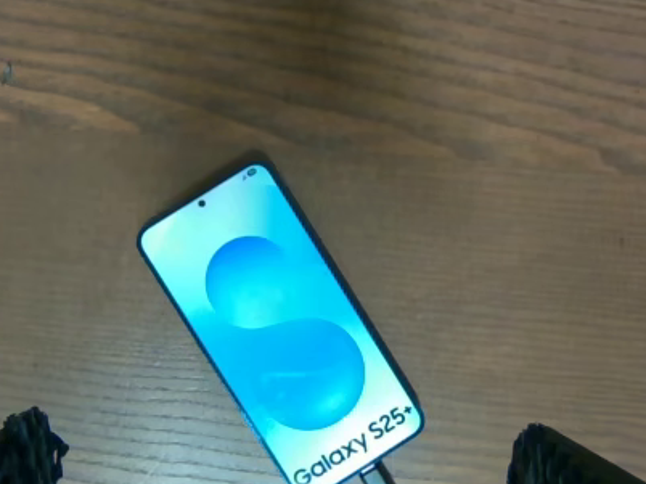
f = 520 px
Work out how far left or right the phone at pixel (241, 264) is from the claw. I need it in millimetres. Format: JSON Use signs: + is right.
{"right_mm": -20}
Depth reading at the phone (millimetres)? Format: JSON
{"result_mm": 251}
